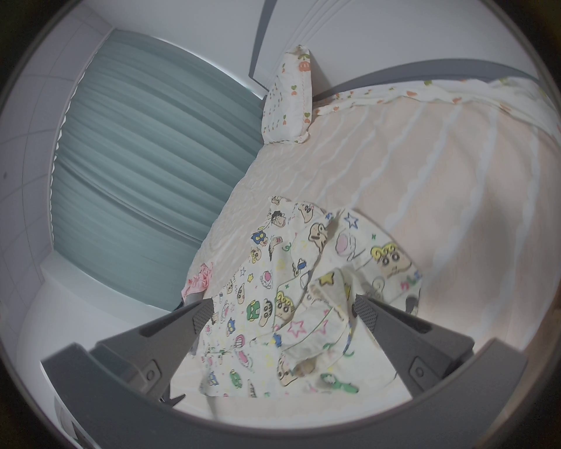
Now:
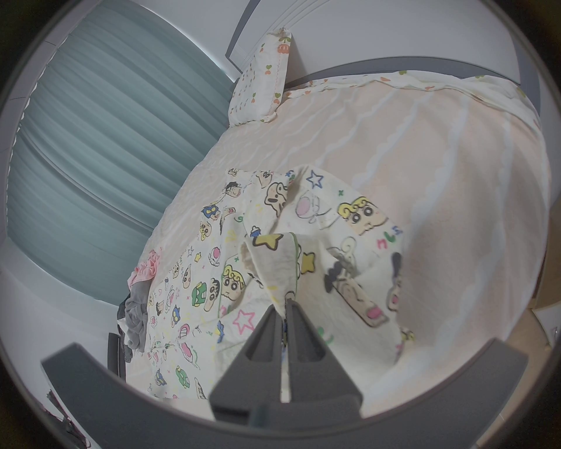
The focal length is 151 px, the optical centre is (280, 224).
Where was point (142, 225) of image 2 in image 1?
[188, 237]
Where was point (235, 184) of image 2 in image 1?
[279, 213]
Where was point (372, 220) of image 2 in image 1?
[398, 265]
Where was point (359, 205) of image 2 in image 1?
[388, 250]
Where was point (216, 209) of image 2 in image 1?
[263, 235]
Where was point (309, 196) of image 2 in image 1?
[347, 234]
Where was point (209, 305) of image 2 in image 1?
[264, 322]
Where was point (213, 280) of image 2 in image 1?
[266, 300]
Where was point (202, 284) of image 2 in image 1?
[256, 302]
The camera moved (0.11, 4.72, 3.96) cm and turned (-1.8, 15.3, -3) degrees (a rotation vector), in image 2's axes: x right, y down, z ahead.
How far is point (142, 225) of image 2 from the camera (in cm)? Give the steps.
Match in image 1: (188, 237)
Lens distortion: too large to triangulate
Estimated depth ≈ 125.0 cm
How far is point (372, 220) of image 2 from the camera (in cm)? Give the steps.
Match in image 1: (398, 265)
Lens distortion: too large to triangulate
Estimated depth ≈ 12.3 cm
